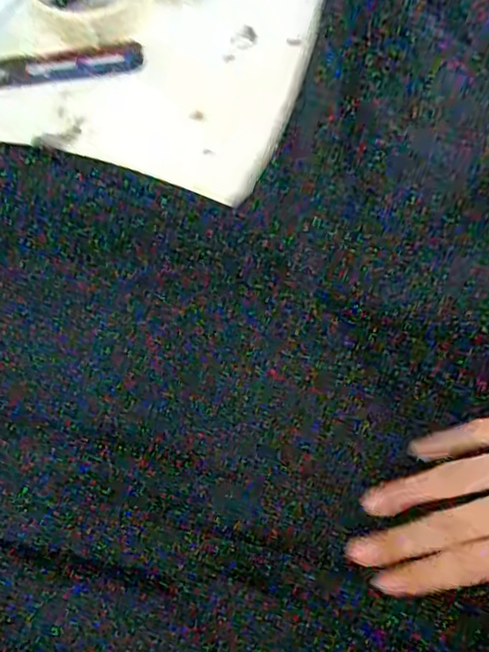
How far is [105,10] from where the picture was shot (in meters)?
0.467

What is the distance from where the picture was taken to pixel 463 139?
16.64 inches

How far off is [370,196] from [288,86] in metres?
0.104

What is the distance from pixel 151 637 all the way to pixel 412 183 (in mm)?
311

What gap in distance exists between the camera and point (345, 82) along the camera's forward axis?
0.418 meters

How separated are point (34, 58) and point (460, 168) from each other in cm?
29.3

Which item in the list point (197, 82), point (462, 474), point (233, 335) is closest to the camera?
point (462, 474)

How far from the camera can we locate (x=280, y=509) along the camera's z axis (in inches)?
13.99

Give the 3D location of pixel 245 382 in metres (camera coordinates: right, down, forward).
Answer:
(0.000, 0.039, 0.396)

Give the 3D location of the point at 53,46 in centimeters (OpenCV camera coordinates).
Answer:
(-13.4, -18.4, 46.3)

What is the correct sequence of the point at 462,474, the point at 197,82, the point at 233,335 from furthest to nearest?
the point at 197,82
the point at 233,335
the point at 462,474

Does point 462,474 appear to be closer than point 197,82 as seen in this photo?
Yes

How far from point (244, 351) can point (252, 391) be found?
27mm

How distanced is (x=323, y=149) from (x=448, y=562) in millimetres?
259

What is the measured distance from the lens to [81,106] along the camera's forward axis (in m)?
0.446

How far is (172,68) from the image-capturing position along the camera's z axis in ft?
1.517

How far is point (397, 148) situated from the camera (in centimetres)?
41.7

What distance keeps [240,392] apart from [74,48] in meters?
0.264

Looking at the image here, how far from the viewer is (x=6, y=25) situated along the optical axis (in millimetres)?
467

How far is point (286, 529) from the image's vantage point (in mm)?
350

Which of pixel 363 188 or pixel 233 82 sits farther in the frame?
pixel 233 82

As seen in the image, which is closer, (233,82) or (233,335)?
(233,335)

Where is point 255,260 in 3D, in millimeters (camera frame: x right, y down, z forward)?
(5, -37, 413)
